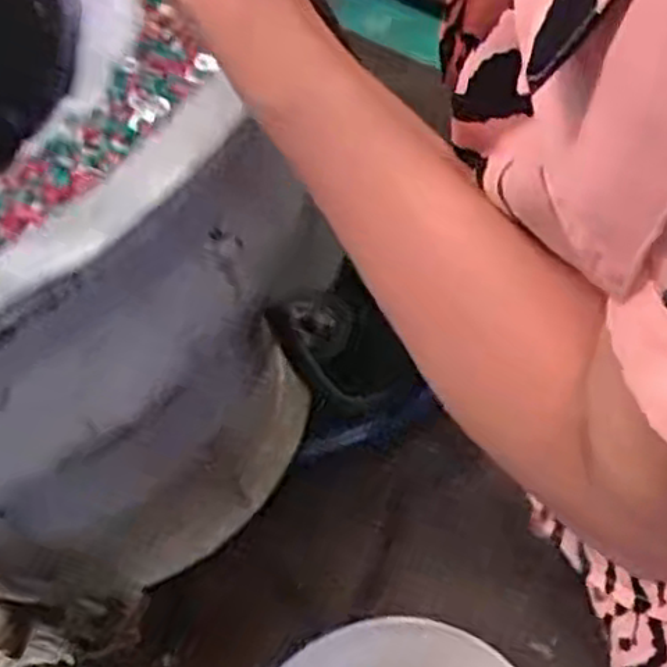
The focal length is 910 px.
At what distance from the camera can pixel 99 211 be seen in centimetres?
62.0

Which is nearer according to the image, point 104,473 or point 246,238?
point 246,238

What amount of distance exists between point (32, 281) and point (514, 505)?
0.817m

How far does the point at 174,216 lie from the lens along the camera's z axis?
647 millimetres

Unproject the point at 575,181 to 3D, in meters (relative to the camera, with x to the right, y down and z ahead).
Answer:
(0.049, -0.031, 0.181)

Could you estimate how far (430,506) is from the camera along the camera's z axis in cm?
122.5

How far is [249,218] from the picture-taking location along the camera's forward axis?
73.5cm

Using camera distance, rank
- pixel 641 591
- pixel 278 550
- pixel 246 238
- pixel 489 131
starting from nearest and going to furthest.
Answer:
pixel 489 131 → pixel 641 591 → pixel 246 238 → pixel 278 550

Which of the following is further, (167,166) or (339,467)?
(339,467)

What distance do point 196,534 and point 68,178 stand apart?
669mm

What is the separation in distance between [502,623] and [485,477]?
194 millimetres

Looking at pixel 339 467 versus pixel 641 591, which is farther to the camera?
pixel 339 467

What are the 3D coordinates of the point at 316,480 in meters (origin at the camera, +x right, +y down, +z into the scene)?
(-0.022, 0.221, 1.391)

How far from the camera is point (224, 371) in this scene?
84.5 centimetres

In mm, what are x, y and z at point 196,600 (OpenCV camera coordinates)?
(-184, 373, 1316)

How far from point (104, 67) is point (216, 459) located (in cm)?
58.9

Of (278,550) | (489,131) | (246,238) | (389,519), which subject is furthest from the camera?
(278,550)

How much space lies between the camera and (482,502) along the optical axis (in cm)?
122.3

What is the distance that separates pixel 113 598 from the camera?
1277mm

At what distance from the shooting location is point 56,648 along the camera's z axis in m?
1.296

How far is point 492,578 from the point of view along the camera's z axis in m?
1.191

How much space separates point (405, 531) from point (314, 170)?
0.991m

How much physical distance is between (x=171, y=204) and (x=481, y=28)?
39.7 cm
